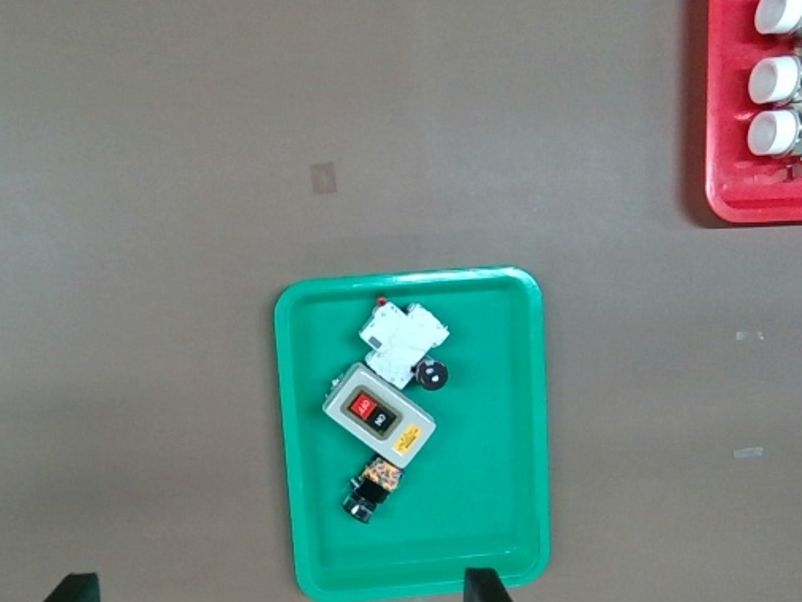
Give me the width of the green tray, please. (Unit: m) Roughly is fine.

0.26 metres

